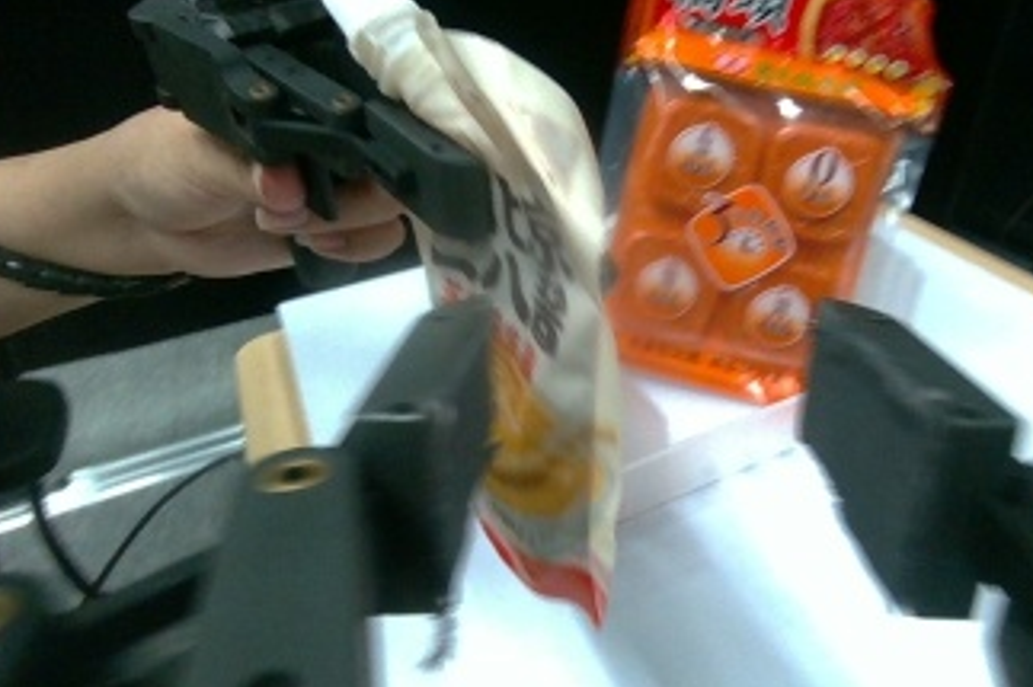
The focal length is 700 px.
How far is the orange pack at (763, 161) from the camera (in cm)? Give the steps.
Physical size ≈ 16.3 cm
Edge pixels: (609, 131), (888, 186)
Size in pixels = √((888 − 609)² + (186 − 131)²) = 284 px
Distance = focal length × physical size / size in pixels = 700 × 16.3 / 284 = 40.2 cm
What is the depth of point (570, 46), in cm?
124.2
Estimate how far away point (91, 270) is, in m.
0.286
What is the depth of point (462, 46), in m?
0.146
